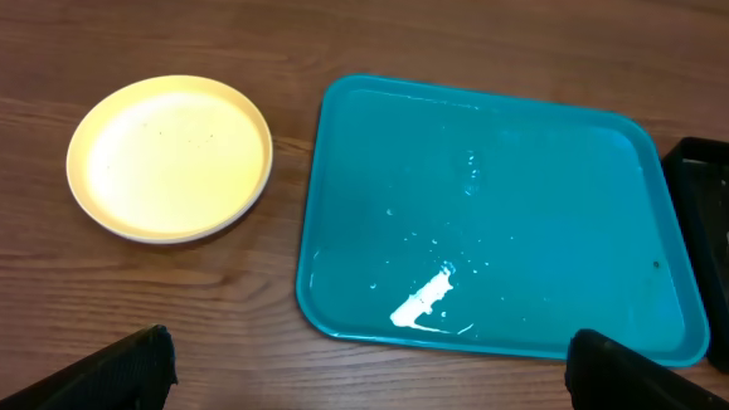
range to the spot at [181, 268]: 38cm
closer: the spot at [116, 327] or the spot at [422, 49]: the spot at [116, 327]
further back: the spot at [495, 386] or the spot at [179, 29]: the spot at [179, 29]
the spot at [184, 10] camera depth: 52cm
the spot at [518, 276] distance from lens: 42cm
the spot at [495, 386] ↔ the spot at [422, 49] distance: 41cm
